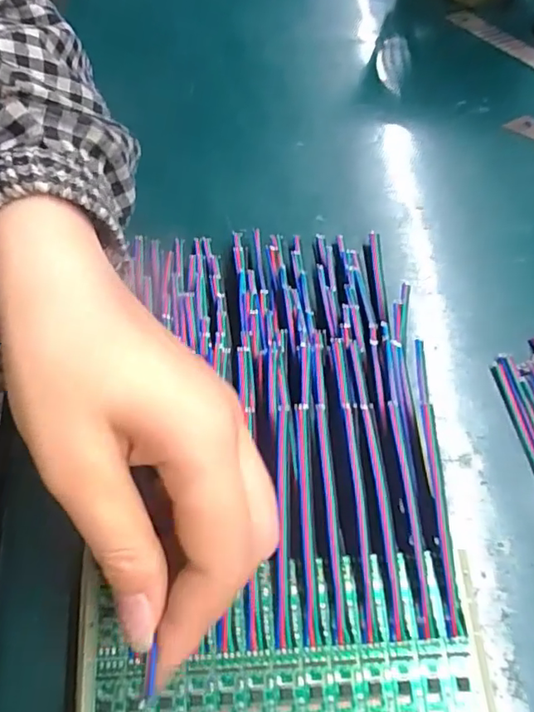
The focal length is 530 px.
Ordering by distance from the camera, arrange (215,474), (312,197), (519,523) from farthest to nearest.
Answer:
1. (312,197)
2. (519,523)
3. (215,474)

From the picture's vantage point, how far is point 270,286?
0.290 meters

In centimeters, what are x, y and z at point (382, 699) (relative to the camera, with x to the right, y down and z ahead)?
(4.6, 13.5, 23.6)

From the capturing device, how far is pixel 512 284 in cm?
32.2

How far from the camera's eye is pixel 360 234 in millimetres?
320

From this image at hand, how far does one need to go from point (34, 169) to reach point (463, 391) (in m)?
0.238

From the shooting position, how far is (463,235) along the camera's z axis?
327 millimetres

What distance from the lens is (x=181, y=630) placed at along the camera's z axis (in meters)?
0.170

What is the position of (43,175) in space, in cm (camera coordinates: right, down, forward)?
(-8.2, -6.8, 18.5)

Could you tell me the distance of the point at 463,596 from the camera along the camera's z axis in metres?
0.249

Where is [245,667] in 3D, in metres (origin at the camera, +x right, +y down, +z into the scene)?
(-0.010, 0.125, 0.236)

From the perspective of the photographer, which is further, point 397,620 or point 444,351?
point 444,351

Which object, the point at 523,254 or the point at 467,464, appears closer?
the point at 467,464

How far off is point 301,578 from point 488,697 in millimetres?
86

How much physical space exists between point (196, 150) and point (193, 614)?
0.282 meters

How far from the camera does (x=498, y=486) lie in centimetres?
28.6

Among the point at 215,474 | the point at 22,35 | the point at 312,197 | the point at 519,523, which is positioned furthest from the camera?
the point at 312,197

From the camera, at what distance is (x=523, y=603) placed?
27.1 centimetres

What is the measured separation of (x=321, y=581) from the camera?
246mm

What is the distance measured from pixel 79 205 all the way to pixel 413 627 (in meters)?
0.221

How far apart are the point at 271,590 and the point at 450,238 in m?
0.221

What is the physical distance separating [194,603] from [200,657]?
0.273 ft

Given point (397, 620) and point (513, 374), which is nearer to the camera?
point (397, 620)
